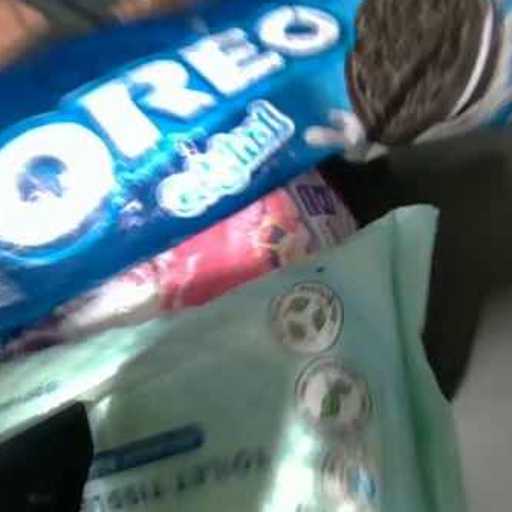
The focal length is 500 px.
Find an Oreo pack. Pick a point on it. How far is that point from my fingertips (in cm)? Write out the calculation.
Where the fingertips would meet: pixel (318, 430), depth ≈ 9.5 cm
Oreo pack: pixel (63, 164), depth ≈ 10.2 cm
Forward = object depth - fingertip depth = 10.2 - 9.5 = 0.7 cm
Right of the fingertips ≈ -5.3 cm
Down from the fingertips ≈ -5.2 cm
Distance = √(forward² + right² + down²) = √(0.7² + (-5.3)² + (-5.2)²) = 7.5 cm
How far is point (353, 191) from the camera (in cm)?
16.0
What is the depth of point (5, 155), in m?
0.101
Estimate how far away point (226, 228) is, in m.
0.115
